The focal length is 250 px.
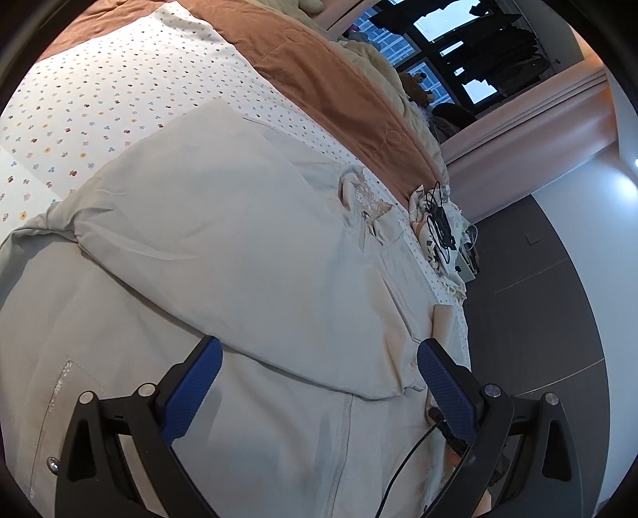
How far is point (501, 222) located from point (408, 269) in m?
1.557

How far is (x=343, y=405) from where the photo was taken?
22.8 cm

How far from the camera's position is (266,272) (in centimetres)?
23.6

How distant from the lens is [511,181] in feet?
3.903

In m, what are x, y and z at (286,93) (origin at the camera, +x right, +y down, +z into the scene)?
(-0.069, -0.399, 0.448)

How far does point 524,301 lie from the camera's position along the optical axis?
3.625ft

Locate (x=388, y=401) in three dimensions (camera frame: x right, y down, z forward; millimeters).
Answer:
(94, 169, 278)

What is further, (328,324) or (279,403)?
(328,324)

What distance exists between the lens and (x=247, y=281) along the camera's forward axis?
217 mm

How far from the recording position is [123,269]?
13.0 centimetres

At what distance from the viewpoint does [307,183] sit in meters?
0.336

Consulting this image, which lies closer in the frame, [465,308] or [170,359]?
[170,359]

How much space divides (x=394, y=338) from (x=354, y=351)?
82 millimetres

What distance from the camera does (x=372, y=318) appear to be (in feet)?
1.015

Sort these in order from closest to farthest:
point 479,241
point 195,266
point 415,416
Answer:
point 195,266
point 415,416
point 479,241

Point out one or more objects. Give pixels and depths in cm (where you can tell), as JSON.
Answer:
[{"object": "brown blanket", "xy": [319, 72], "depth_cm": 44.7}, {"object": "large pale beige jacket", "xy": [239, 223], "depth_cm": 23.1}, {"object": "zipper", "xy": [343, 430], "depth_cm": 21.3}, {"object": "flower-dotted sheet", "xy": [80, 100]}]

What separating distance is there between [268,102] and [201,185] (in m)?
0.291

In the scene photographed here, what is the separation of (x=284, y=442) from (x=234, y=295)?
13.5 centimetres
